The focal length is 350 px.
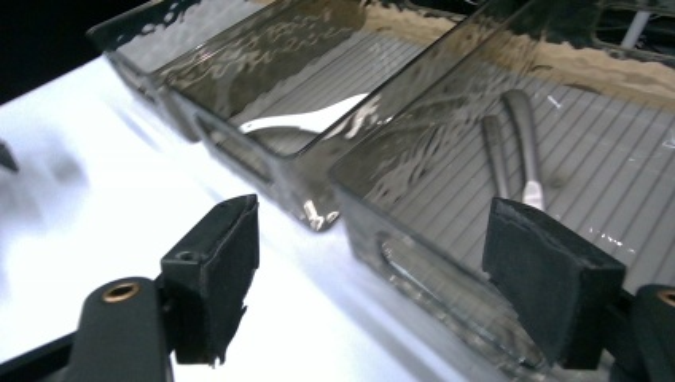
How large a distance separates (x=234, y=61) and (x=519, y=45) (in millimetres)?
253

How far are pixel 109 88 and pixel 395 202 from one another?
0.409 meters

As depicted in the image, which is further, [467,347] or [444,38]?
[444,38]

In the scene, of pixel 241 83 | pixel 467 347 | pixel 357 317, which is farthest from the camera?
pixel 241 83

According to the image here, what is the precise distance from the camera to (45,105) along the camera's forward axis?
1.446 ft

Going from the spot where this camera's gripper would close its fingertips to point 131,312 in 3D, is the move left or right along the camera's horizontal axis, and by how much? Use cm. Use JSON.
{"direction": "left", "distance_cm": 4.4}

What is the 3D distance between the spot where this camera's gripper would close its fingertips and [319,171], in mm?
101

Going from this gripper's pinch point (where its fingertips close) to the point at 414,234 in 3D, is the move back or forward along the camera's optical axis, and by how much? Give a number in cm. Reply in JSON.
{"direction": "forward", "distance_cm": 3.6}

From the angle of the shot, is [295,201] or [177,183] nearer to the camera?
[295,201]

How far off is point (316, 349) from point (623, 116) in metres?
0.280

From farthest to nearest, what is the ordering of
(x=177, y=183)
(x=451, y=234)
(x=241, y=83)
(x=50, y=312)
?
1. (x=241, y=83)
2. (x=177, y=183)
3. (x=50, y=312)
4. (x=451, y=234)

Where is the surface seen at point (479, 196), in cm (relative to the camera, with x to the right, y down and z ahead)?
(9.9, 0.3, 23.8)

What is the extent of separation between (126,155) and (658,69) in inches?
17.98

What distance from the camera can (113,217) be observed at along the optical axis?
29.4 cm

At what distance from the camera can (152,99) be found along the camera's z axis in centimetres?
33.9

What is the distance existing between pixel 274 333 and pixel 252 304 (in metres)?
0.025

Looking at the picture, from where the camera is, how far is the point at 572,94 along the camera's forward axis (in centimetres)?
28.6

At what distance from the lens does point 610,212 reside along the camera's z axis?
21.6 centimetres

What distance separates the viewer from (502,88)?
0.289m

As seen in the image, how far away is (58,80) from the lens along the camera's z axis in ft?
1.574

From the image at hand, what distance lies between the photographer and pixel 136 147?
35.0 centimetres

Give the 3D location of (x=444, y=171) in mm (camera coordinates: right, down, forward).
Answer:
(80, -16, 255)

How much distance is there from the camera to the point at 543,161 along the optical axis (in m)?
0.249

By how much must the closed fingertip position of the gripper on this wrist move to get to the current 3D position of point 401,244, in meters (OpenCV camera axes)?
(0.021, 0.016, 0.046)

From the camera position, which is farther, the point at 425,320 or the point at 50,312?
the point at 50,312

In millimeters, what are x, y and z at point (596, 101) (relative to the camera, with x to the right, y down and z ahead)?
(209, -73, 276)

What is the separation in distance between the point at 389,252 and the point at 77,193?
0.309m
